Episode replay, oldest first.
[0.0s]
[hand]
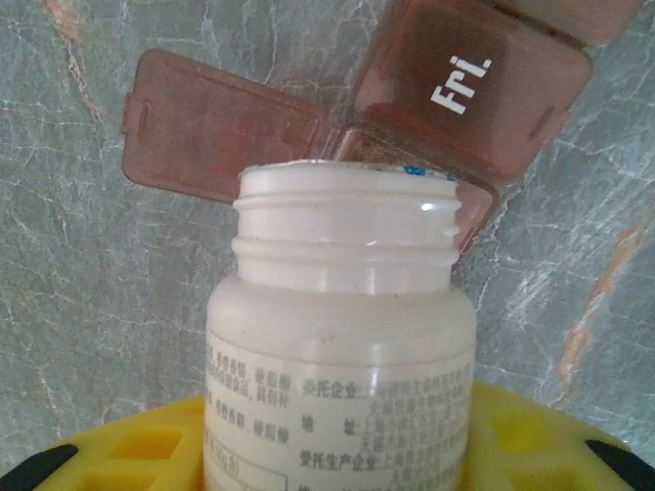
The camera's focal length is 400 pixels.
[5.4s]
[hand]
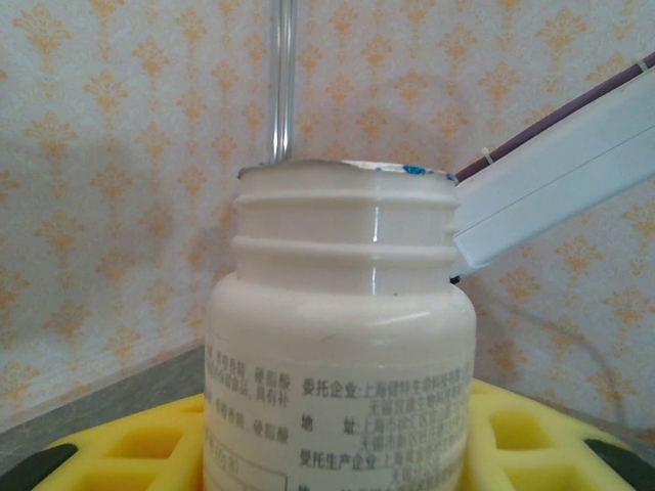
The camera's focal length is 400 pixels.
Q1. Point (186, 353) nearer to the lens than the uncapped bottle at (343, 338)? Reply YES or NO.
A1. NO.

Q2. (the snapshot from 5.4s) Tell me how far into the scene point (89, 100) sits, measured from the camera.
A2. Around 533 millimetres.

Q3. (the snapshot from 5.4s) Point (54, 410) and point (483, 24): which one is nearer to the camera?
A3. Point (54, 410).

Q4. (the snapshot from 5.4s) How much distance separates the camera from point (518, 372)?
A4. Around 649 millimetres.

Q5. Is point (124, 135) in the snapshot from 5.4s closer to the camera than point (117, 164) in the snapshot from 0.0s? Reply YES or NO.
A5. NO.

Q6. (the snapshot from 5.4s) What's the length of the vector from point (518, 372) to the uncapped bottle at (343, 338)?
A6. Around 704 millimetres.

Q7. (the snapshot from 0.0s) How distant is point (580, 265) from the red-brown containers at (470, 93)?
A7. Around 63 millimetres.

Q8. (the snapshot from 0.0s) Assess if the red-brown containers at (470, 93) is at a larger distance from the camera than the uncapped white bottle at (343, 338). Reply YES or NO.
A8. YES.

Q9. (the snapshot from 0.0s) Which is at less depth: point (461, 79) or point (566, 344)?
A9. Point (461, 79).

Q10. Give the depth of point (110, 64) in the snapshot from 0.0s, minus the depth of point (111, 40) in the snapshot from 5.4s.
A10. -426 millimetres.

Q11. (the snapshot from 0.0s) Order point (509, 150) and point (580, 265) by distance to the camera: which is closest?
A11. Point (509, 150).

